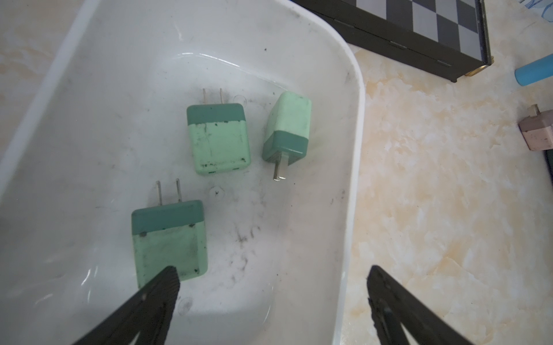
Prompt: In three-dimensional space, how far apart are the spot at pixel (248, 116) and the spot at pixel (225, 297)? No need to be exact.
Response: My estimate is 14 cm.

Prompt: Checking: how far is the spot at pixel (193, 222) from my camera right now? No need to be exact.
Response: Close to 12 cm.

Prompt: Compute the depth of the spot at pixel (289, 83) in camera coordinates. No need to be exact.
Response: 18 cm, roughly.

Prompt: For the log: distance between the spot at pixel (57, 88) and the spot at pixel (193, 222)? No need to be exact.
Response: The distance is about 9 cm.

